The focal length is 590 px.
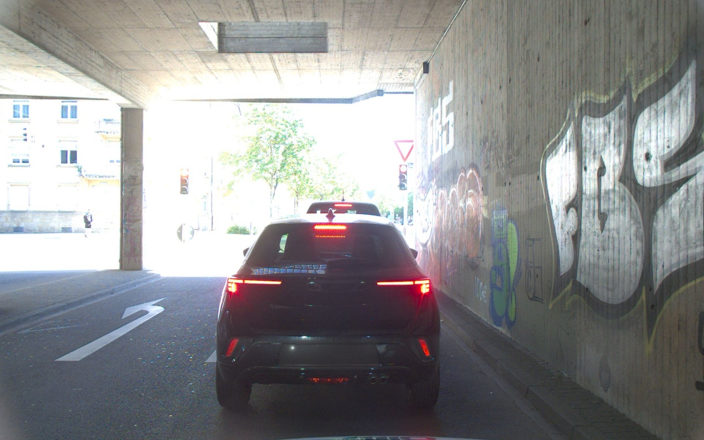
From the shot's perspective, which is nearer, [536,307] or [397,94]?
[536,307]

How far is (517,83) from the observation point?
7.07 meters

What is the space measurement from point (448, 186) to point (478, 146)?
2402 mm

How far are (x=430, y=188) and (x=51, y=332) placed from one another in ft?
27.3

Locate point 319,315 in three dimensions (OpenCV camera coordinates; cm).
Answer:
(-28, 68, 426)

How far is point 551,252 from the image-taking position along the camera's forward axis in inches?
238

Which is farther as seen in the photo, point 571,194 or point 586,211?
point 571,194

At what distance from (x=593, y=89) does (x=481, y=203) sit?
3805 mm

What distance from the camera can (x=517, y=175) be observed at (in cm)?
712

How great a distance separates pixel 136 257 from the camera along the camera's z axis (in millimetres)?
15287

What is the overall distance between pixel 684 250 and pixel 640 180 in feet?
2.39

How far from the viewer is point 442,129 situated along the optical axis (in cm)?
1200

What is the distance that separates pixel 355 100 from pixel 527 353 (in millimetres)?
12073

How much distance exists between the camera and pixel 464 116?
9.97 meters

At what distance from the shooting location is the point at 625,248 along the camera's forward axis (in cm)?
452

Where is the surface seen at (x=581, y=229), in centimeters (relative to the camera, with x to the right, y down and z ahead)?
(202, 11, 534)

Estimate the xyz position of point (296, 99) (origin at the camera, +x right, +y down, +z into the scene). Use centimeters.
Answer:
(-184, -330, 1758)

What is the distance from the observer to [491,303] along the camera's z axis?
8.33 meters

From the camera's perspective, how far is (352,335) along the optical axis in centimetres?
423

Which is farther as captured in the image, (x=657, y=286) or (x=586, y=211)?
(x=586, y=211)

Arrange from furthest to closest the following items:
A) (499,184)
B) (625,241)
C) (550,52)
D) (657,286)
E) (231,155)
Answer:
1. (231,155)
2. (499,184)
3. (550,52)
4. (625,241)
5. (657,286)

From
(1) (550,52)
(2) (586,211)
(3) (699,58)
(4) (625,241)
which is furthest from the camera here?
(1) (550,52)

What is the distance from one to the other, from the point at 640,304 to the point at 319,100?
1420cm
